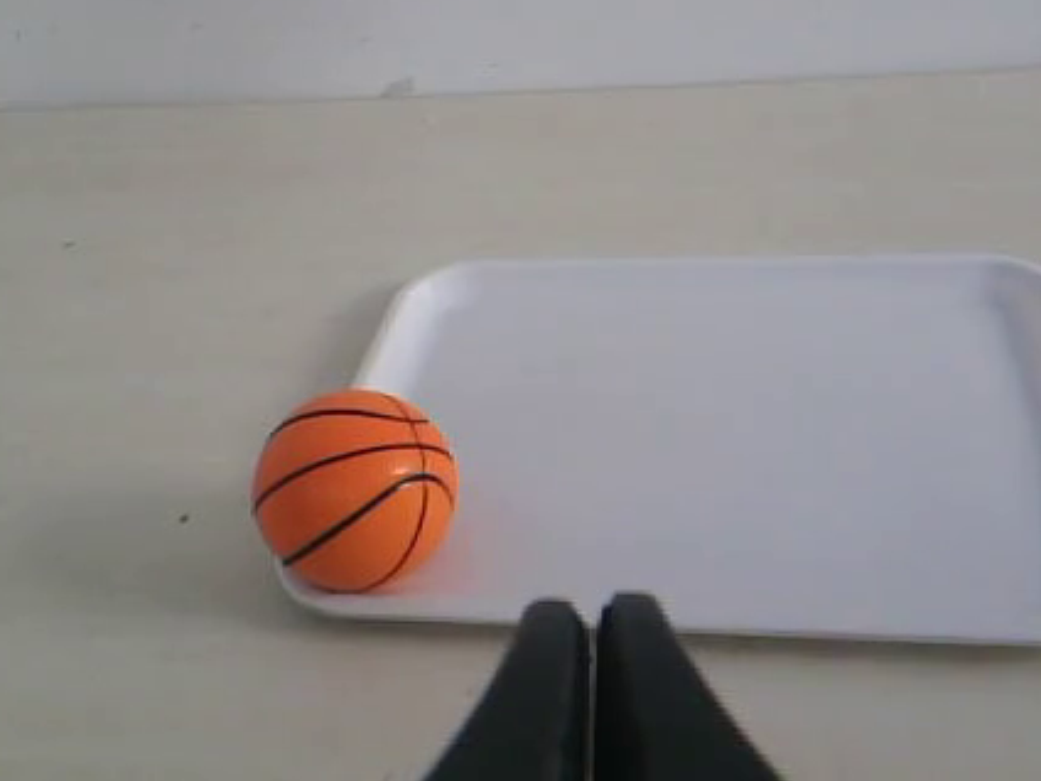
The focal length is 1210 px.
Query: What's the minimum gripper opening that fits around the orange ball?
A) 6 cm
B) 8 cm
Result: A
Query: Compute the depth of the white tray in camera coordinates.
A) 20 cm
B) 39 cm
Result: B
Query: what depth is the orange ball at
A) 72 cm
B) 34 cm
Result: B
